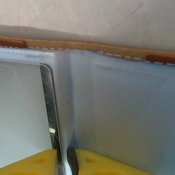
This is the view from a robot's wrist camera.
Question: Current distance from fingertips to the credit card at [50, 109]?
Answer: 28mm.

